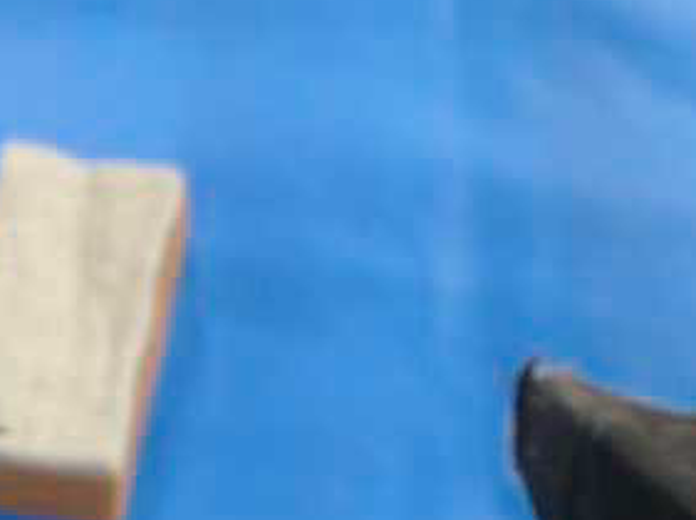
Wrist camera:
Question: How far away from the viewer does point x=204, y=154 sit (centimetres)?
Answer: 52.6 cm

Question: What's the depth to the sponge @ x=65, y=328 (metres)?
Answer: 0.420 m

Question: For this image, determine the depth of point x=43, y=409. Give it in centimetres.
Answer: 40.0 cm

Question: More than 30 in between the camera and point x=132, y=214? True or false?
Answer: false

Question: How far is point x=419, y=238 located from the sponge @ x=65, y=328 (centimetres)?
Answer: 13.9 cm

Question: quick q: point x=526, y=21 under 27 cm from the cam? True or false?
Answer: false

